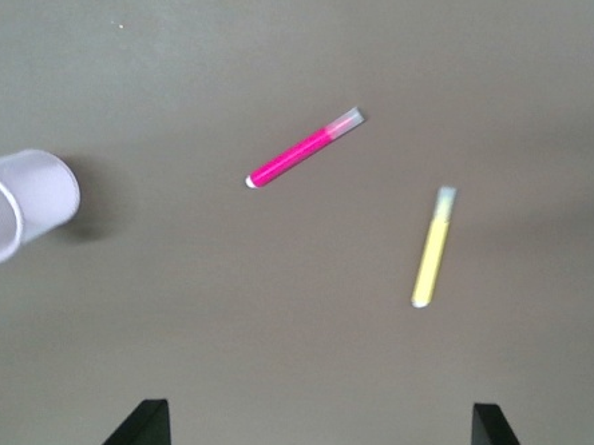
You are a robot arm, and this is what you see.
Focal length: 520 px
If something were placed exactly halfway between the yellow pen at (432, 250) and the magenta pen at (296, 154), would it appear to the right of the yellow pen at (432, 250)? no
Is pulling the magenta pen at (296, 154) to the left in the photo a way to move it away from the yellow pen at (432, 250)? yes
